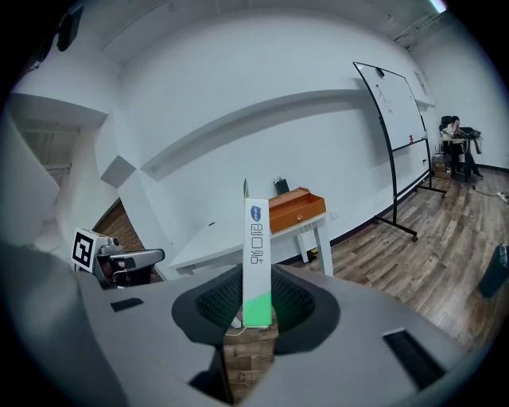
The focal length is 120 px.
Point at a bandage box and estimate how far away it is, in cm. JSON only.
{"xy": [256, 258], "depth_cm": 9.6}
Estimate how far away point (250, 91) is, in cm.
75.2
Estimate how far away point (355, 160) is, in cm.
106.7
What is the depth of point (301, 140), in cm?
100.8
